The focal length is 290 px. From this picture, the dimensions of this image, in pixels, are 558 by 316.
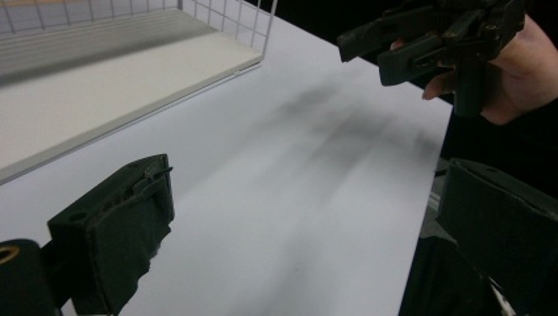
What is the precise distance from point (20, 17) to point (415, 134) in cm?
46.4

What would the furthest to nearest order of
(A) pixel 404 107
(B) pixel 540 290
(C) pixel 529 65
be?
(A) pixel 404 107 → (C) pixel 529 65 → (B) pixel 540 290

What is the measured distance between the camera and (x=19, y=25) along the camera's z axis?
0.288 m

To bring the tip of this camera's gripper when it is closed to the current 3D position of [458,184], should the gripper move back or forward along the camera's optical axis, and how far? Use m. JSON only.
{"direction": "back", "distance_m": 0.030}

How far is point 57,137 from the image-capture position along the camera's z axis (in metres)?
0.201

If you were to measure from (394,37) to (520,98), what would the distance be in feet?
0.431

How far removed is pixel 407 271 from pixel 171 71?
0.283 metres

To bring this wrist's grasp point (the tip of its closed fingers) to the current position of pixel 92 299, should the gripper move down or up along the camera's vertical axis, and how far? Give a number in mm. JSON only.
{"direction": "down", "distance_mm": 23}

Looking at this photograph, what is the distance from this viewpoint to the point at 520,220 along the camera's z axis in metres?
0.067

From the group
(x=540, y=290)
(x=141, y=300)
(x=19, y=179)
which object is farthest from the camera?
(x=19, y=179)

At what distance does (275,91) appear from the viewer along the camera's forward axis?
1.136 feet

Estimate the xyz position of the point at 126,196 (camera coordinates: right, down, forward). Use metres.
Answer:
(-0.037, 0.009, 0.070)

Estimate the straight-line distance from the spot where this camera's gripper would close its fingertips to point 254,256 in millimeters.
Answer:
100

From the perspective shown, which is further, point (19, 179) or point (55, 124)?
point (55, 124)

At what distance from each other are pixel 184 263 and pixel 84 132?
0.414 ft

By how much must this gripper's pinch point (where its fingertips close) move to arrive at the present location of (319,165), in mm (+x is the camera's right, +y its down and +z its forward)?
(28, -1, 158)

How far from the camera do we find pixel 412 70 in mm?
198

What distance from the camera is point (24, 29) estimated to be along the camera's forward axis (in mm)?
282

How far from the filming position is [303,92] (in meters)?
0.362

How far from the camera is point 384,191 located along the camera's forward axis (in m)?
0.268

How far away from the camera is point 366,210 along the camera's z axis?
0.807 feet

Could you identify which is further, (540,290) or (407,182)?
(407,182)

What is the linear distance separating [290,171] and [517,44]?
0.210 meters

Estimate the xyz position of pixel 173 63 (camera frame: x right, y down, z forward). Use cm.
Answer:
(-11.4, -10.2, 30.6)

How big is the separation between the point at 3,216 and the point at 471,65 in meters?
0.369

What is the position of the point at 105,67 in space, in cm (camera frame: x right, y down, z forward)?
(-16.6, -8.7, 27.2)

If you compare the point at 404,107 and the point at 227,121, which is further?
the point at 404,107
